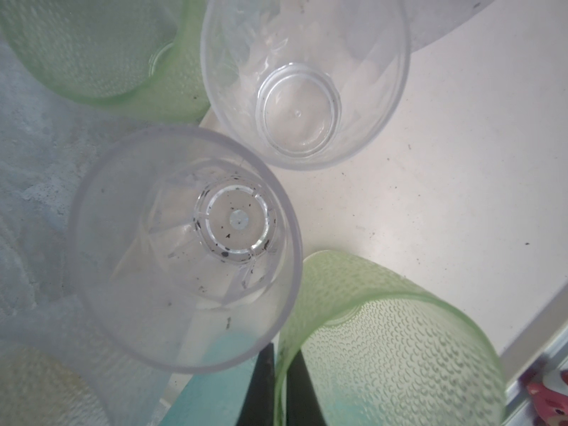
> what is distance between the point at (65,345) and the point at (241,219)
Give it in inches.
roughly 4.2 inches
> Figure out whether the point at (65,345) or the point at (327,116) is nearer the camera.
the point at (65,345)
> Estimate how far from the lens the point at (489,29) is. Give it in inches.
roughly 5.9 inches
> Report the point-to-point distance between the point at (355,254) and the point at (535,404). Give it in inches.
roughly 6.6 inches
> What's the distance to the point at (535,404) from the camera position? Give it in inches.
roughly 6.8 inches
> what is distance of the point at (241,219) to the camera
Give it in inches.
roughly 6.7 inches
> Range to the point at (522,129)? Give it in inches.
roughly 6.1 inches
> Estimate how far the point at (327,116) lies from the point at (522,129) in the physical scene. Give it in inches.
roughly 5.0 inches
